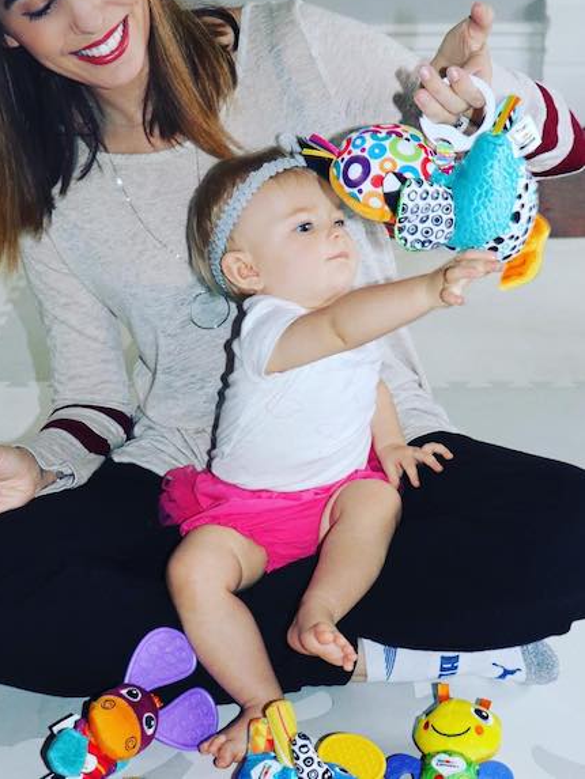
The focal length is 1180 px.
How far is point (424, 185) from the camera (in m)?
0.946
